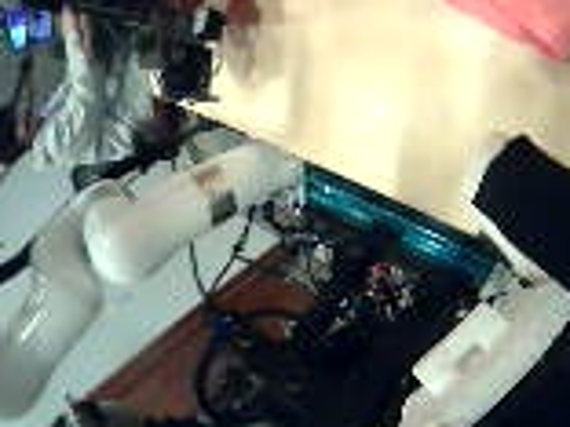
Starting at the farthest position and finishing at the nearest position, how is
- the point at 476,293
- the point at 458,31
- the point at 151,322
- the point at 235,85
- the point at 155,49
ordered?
the point at 151,322 → the point at 235,85 → the point at 476,293 → the point at 155,49 → the point at 458,31

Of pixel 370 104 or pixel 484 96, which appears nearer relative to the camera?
pixel 484 96

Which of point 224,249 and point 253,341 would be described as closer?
point 253,341

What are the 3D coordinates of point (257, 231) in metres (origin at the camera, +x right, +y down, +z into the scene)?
(-0.206, 0.135, 2.089)

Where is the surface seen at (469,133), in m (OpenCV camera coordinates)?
(0.158, -0.071, 0.198)

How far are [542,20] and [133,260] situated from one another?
1.512 feet

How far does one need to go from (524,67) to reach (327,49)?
0.197 metres

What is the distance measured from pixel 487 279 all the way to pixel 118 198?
50.6cm

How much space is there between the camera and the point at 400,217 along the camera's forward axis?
0.369m

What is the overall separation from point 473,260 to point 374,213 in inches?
6.30

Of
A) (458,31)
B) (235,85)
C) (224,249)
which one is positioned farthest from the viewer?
(224,249)

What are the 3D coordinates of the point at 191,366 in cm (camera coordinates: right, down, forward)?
(-53.9, 81.6, 140.7)

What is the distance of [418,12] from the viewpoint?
0.587ft

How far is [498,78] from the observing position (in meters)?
0.158

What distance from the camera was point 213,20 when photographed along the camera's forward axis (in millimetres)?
281

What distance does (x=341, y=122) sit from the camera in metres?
0.299

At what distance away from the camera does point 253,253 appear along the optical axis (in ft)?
6.364

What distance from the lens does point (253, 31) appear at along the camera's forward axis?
1.080ft

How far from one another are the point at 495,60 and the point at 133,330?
1.910 metres

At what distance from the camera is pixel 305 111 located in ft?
1.092

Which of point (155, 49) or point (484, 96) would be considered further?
point (155, 49)

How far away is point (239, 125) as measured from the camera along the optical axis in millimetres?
453

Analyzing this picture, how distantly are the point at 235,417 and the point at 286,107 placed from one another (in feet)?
2.224
